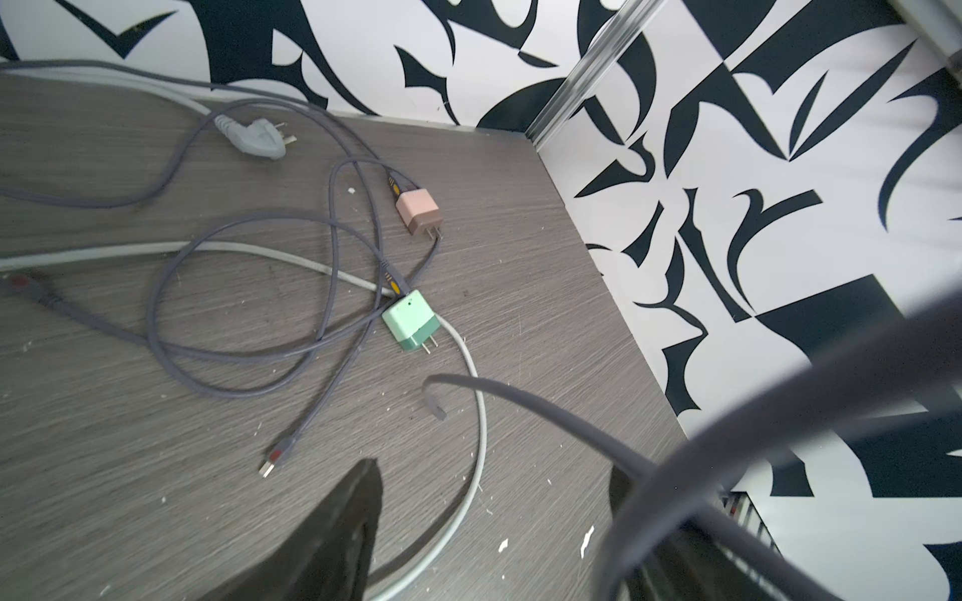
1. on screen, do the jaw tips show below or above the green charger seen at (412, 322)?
below
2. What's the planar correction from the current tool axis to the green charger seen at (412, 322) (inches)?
3.0 in left and 3.6 in down
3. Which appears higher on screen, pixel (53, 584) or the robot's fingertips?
the robot's fingertips
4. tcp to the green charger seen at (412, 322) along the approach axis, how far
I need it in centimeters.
22.3 cm
